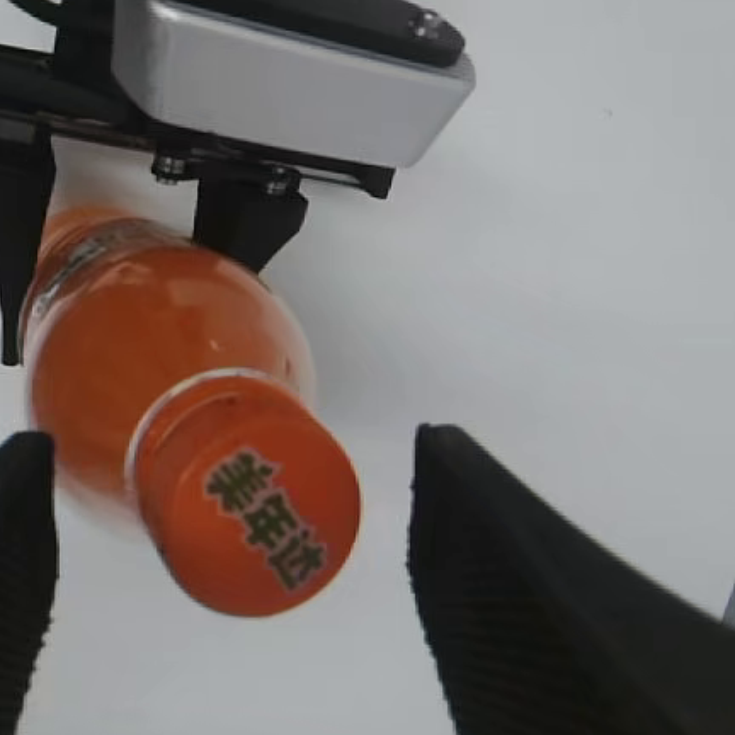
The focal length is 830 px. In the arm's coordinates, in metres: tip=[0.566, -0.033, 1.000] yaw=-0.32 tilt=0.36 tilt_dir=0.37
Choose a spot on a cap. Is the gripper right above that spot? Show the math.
Cap: pixel (254, 514)
Going straight down, the gripper lands at: (240, 495)
Gap right in the image ≈ 0.000 m
Gap up in the image ≈ 0.000 m
Image right, in the arm's axes = (cos(yaw), sin(yaw)) = (cos(-0.32), sin(-0.32)) = (0.949, -0.315)
Image up, in the arm's axes = (-sin(yaw), cos(yaw)) = (0.315, 0.949)
Move = gap right · image right + gap up · image up = 0.000 · (0.949, -0.315) + 0.000 · (0.315, 0.949) = (0.000, 0.000) m
New position = tip + move = (0.566, -0.033) + (0.000, 0.000) = (0.566, -0.033) m
Length of the move = √(0.000² + 0.000²) = 0.000 m
Lined up (within 0.02 m)? 0.000 < 0.02, so yes
